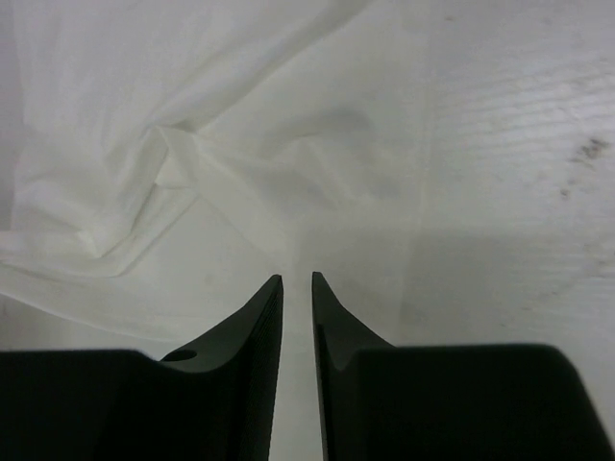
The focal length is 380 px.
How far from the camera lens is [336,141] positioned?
187 millimetres

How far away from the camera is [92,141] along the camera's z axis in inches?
10.58

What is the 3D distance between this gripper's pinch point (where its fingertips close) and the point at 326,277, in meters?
0.049

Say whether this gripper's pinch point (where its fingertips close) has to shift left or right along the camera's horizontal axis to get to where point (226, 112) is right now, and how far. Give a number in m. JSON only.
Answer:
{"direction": "left", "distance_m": 0.042}

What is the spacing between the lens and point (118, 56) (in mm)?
250

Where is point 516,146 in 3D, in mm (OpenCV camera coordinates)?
(84, -36, 152)

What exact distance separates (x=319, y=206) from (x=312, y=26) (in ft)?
0.295

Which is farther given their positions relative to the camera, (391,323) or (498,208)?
(391,323)

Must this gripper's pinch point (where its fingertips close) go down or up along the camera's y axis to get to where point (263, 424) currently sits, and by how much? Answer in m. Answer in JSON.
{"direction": "down", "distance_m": 0.026}

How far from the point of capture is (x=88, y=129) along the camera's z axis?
0.270 m

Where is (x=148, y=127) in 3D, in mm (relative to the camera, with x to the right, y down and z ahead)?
(-103, -69, 242)

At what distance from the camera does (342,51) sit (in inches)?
7.13

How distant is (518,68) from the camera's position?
150 millimetres

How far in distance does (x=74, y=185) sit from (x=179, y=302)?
129 millimetres

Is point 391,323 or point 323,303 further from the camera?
point 391,323

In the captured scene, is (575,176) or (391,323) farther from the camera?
(391,323)

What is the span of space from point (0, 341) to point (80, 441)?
433 mm

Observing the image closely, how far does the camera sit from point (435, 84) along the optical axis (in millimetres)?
164

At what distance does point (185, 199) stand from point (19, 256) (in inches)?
8.06

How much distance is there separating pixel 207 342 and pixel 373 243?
0.375 ft

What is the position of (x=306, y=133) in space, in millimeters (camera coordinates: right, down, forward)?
(-2, -51, 193)

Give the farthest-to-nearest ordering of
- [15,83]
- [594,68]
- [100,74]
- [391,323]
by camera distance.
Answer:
1. [15,83]
2. [100,74]
3. [391,323]
4. [594,68]

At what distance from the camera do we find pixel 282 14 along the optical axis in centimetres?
19.4

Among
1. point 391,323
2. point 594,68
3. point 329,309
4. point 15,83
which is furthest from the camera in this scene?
point 15,83

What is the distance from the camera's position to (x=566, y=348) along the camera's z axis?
15.1 cm

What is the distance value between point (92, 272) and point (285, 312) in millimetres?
167

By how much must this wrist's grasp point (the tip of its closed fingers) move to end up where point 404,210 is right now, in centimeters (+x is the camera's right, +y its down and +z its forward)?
(4.9, -3.0, 2.6)
